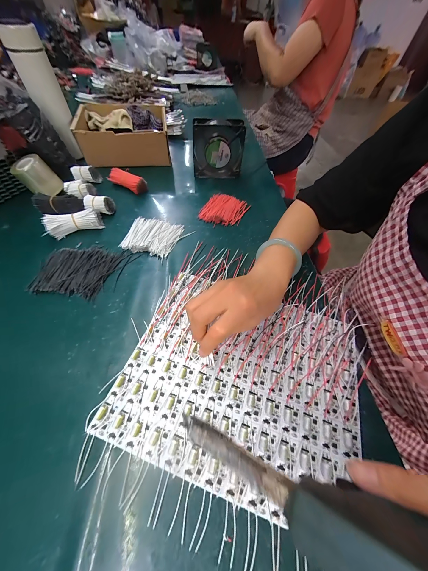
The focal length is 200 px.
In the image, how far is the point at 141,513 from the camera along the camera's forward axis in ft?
0.62

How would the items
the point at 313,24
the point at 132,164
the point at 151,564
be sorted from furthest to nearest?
the point at 313,24 > the point at 132,164 > the point at 151,564

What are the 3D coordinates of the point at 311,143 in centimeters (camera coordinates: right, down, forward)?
(49.5, -72.0, 103.1)

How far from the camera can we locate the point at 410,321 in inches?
8.35

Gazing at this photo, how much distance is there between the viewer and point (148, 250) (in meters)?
0.38

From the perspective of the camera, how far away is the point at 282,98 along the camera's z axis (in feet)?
3.06

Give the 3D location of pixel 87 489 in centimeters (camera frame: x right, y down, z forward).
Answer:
(-12.1, 19.6, 19.6)

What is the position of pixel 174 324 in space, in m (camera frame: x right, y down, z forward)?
(-0.058, 0.058, 0.300)

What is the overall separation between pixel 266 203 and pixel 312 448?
46.3 centimetres

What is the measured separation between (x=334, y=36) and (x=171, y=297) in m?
1.19

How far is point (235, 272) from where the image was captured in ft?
1.20

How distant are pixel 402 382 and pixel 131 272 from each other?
1.356 feet

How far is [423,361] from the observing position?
0.20m

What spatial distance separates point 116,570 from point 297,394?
22.9 cm

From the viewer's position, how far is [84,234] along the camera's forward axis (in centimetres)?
39.6

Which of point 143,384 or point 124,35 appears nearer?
point 143,384

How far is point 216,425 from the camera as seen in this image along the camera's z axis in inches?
9.09

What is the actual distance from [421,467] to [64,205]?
0.72 m

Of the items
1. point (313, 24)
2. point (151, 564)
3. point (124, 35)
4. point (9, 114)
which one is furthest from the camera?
point (124, 35)

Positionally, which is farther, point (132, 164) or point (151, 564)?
point (132, 164)

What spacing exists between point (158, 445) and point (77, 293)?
0.24 m

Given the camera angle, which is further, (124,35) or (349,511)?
(124,35)

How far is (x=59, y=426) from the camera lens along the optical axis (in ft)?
0.73
